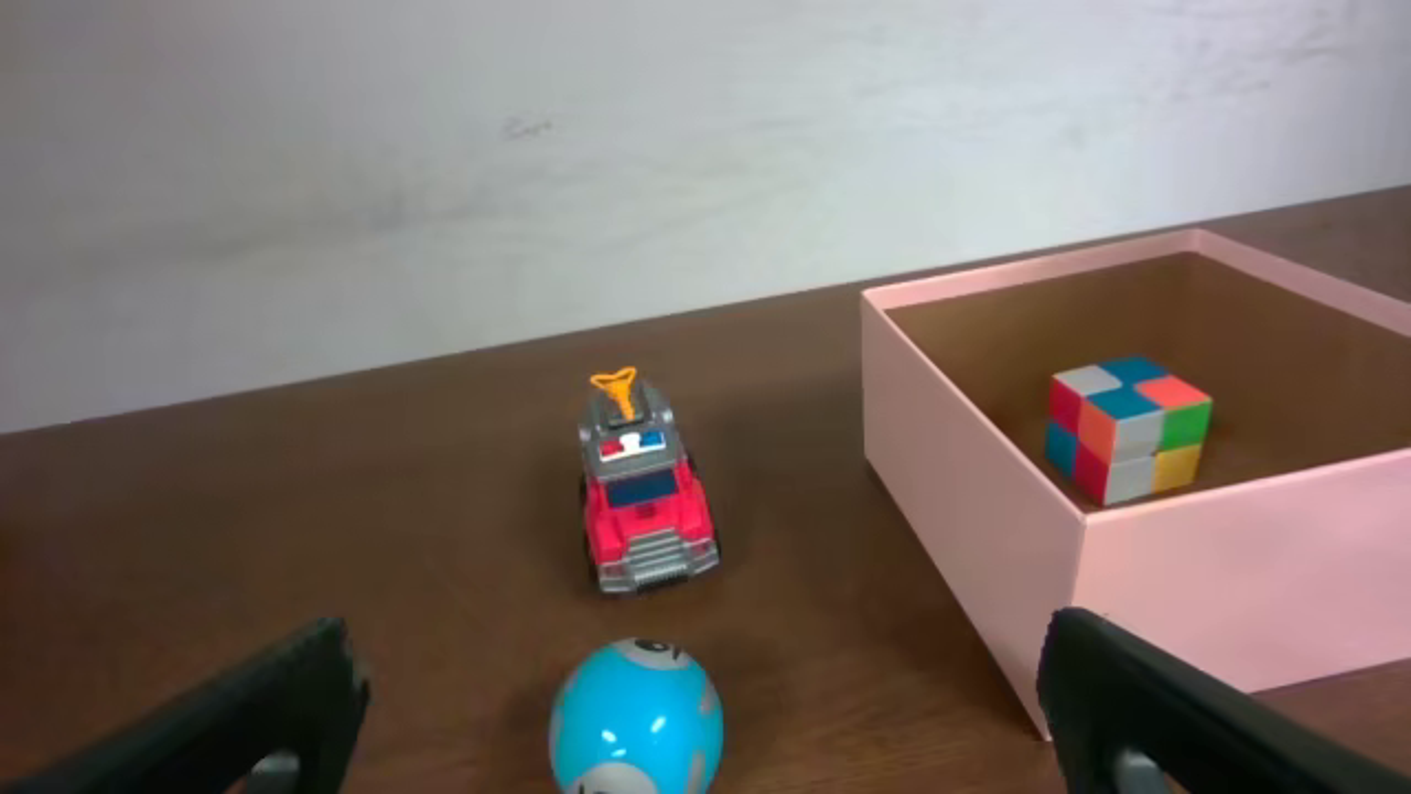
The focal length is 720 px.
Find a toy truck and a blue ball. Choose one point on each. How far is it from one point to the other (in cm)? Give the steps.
Toy truck: pixel (653, 548), depth ~ 32.7 cm
Blue ball: pixel (640, 720), depth ~ 22.6 cm
Offset across the image ~ 3.4 cm
Depth offset = 32.7 - 22.6 = 10.1 cm
Total distance = sqrt(offset across the image**2 + depth offset**2) = sqrt(3.4**2 + 10.1**2) = 10.7 cm
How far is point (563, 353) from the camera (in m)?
0.596
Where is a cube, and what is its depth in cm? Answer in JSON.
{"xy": [1129, 415], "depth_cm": 32.9}
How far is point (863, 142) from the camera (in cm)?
58.7
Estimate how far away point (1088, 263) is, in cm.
37.1
